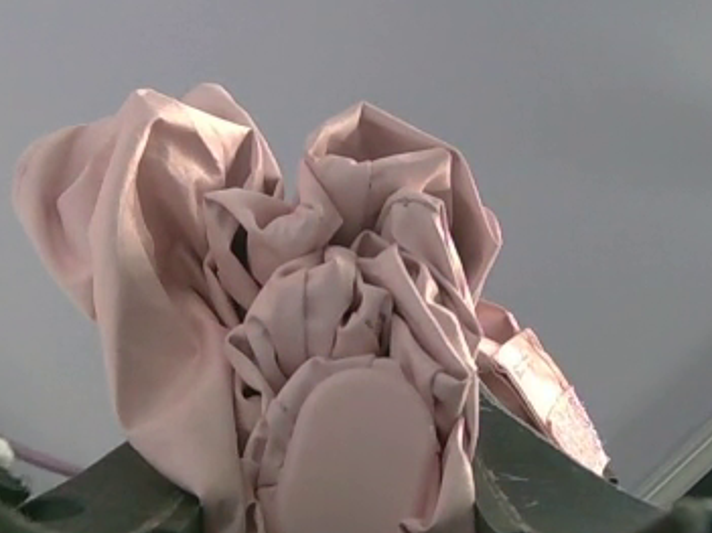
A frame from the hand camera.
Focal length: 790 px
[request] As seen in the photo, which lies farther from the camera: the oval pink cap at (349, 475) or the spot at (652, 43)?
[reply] The spot at (652, 43).
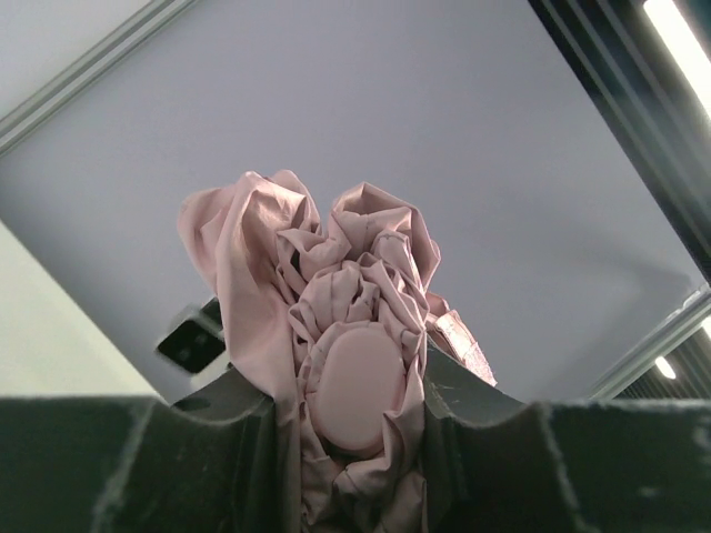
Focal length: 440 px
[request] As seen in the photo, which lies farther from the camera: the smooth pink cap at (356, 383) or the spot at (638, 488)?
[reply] The smooth pink cap at (356, 383).
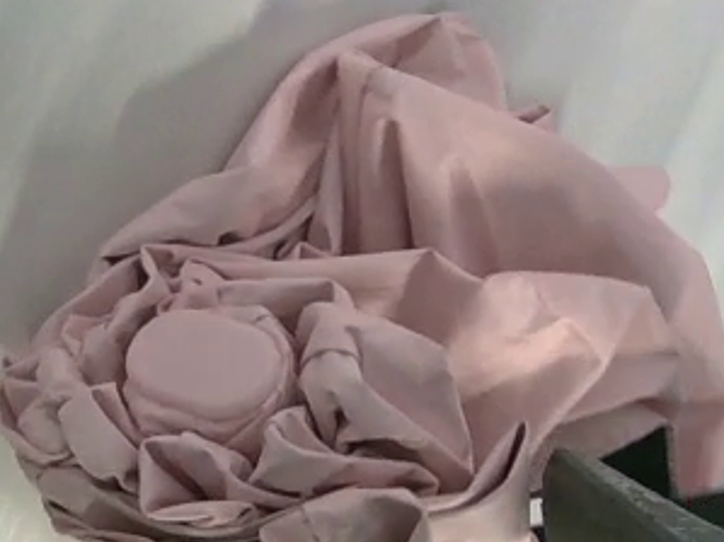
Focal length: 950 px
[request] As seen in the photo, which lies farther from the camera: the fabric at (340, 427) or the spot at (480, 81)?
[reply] The spot at (480, 81).
